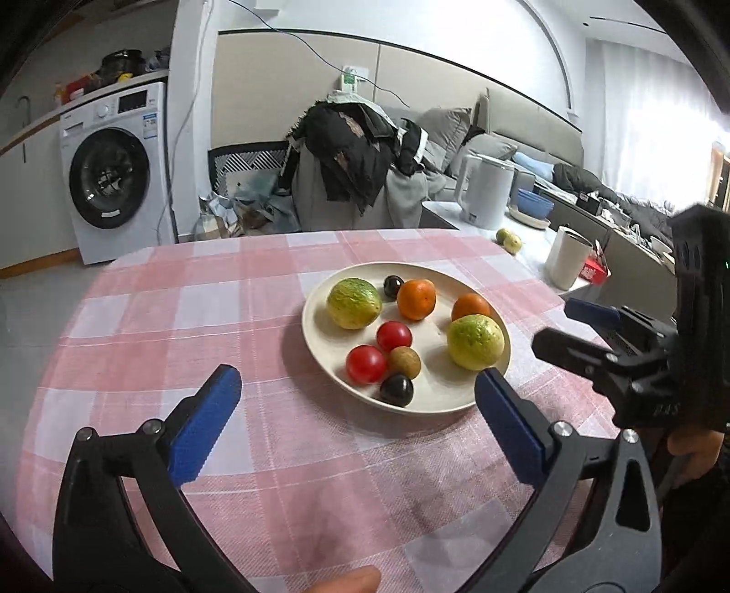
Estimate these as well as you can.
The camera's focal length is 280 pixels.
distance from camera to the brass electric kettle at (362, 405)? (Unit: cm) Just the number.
Brass electric kettle not found.
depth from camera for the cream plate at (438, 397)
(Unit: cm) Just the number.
21.5
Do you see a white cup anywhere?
Yes.
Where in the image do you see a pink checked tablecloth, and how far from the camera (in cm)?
(228, 319), 27.5 cm
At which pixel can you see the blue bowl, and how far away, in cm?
(534, 203), 92.9 cm
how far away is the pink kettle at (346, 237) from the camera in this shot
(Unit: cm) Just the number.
Pink kettle not found.
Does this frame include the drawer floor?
No.
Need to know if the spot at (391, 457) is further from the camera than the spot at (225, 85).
No.
